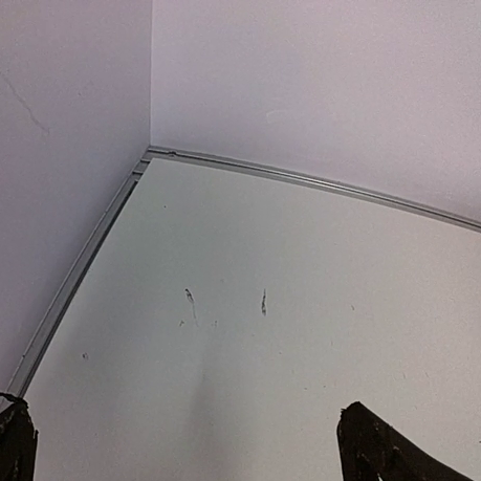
The z-distance from the camera to the whiteboard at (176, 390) is 24 centimetres.
Relative to the end effector, the whiteboard falls on the left.
